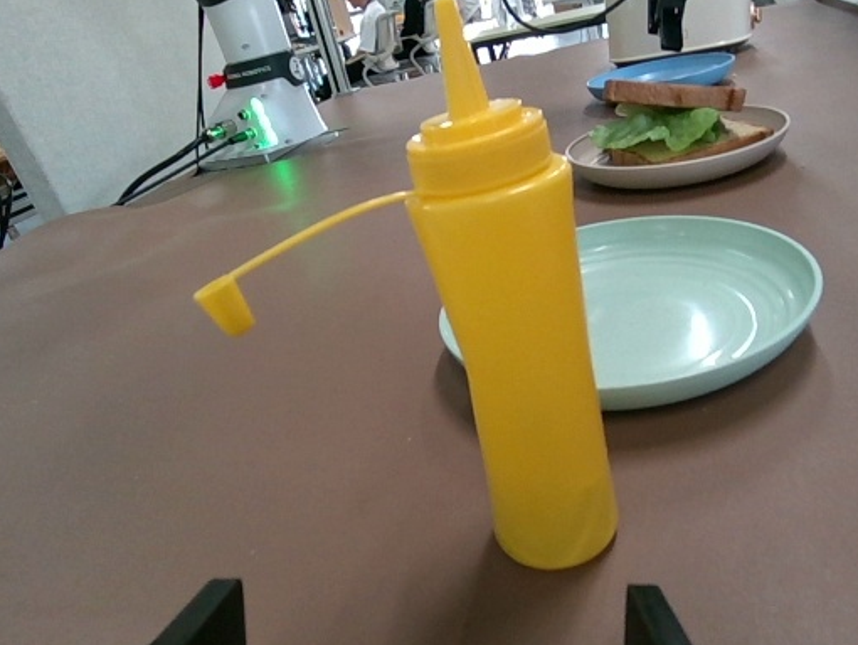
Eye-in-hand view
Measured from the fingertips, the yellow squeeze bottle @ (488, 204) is 9.9 centimetres away.
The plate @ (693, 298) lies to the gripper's right.
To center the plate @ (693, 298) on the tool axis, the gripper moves 12.9 centimetres to the right and 7.0 centimetres up.
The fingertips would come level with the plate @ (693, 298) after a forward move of 20.5 centimetres.
